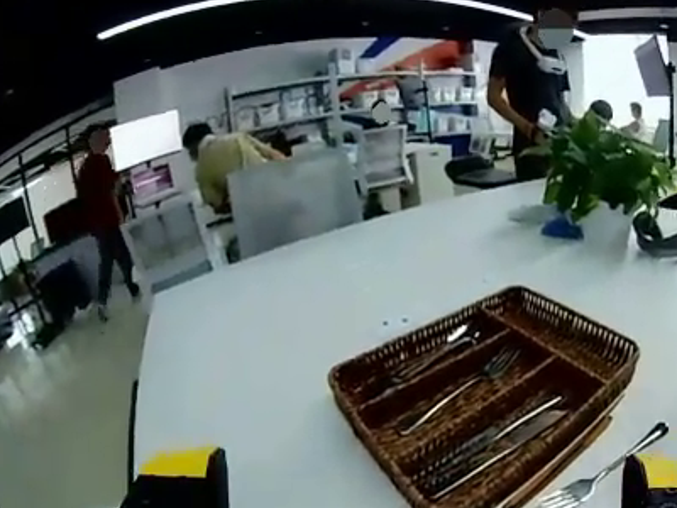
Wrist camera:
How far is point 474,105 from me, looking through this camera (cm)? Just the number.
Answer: 504.4
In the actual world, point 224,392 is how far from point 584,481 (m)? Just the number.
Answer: 0.494
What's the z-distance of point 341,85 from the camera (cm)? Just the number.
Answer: 465.8
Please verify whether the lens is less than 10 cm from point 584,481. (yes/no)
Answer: No
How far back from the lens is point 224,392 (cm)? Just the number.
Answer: 50.1
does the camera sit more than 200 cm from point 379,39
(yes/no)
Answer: Yes
